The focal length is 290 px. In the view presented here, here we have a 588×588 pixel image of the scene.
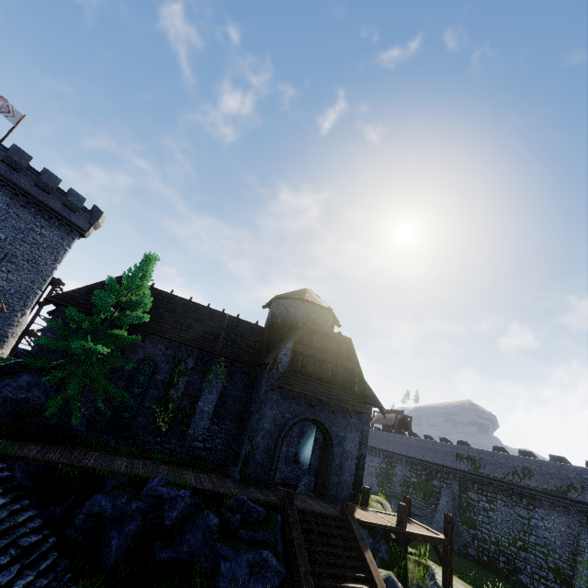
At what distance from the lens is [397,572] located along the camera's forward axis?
1188 centimetres

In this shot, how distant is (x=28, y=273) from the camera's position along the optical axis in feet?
88.2

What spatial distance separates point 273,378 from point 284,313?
6857mm

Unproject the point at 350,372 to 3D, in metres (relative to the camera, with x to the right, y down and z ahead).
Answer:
(3.55, 4.93, 18.45)

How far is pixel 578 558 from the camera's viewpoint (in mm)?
22391

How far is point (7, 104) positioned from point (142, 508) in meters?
35.3

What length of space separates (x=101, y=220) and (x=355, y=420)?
32249 mm

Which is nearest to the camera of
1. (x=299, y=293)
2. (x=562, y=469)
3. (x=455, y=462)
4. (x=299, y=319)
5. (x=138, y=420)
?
(x=138, y=420)

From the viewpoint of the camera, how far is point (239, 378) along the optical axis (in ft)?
61.3

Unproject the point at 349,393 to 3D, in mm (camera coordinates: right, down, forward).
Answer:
(3341, 5992, 17672)

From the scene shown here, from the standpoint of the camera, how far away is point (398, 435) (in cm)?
4400

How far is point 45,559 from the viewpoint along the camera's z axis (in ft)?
25.3

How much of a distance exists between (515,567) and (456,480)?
8278mm

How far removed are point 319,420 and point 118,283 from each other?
49.0 feet

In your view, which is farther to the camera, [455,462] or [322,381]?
[455,462]

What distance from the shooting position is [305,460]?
24.0m

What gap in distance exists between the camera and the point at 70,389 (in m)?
11.4

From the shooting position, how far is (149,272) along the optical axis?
15969 mm

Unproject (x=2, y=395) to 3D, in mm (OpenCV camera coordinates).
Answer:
(-11286, 3928, 11375)

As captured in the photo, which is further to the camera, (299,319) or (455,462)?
(455,462)

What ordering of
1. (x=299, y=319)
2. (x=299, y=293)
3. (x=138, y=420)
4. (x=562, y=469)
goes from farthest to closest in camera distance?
1. (x=562, y=469)
2. (x=299, y=293)
3. (x=299, y=319)
4. (x=138, y=420)

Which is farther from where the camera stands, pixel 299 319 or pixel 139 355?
pixel 299 319

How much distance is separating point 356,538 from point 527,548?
26162 millimetres
